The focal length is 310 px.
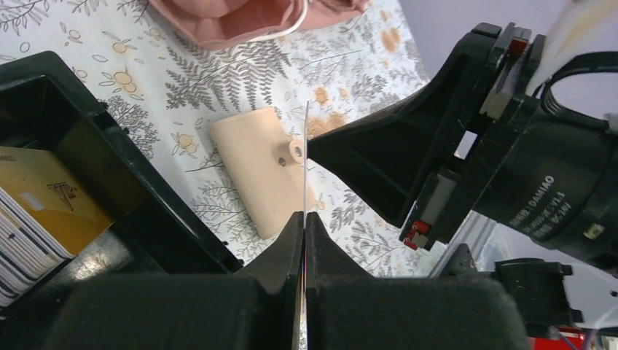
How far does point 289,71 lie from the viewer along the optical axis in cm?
34.5

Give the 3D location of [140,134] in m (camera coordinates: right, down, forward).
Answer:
(-0.122, -0.031, 0.222)

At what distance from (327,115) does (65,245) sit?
11.59 inches

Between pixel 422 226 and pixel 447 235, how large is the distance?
13mm

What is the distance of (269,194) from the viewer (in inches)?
10.43

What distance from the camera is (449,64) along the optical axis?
12.0cm

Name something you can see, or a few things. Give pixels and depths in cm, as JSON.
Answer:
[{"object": "black box", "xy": [146, 219], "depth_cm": 16.7}, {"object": "gold card", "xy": [44, 197], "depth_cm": 13.0}]

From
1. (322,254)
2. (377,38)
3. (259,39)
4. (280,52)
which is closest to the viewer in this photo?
(322,254)

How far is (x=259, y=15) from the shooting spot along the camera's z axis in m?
0.298

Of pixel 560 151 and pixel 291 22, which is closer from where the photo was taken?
pixel 560 151

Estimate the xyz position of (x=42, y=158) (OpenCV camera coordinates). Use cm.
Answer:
(-13.5, -1.0, 15.6)

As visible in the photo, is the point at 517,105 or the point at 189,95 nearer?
the point at 517,105

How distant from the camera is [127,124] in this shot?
218 millimetres

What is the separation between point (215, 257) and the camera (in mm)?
157

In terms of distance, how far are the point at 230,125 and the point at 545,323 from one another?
387 mm

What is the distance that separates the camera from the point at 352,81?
0.425 metres

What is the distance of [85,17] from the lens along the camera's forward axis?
0.707ft

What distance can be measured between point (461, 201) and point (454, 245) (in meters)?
0.430
